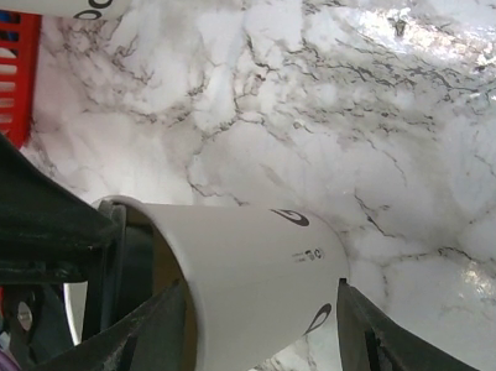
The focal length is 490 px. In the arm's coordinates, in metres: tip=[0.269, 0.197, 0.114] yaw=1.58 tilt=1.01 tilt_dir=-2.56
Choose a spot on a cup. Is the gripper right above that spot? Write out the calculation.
Cup: pixel (260, 271)
Spot straight below the gripper: (406, 261)
Error right in the image ≈ -0.016 m
Error up in the image ≈ 0.004 m
Image right, in the arm's axes = (cos(yaw), sin(yaw)) = (cos(1.58), sin(1.58)) = (-0.009, 1.000)
Image up, in the arm's axes = (-sin(yaw), cos(yaw)) = (-1.000, -0.009)
Move = error right * image right + error up * image up = -0.016 * (-0.009, 1.000) + 0.004 * (-1.000, -0.009) = (-0.004, -0.016) m
Goal = tip + move = (0.269, 0.197) + (-0.004, -0.016) = (0.265, 0.181) m
Distance to move = sqrt((-0.004)^2 + (-0.016)^2) = 0.016 m
Lined up (within 0.02 m)? 0.016 < 0.02, so yes
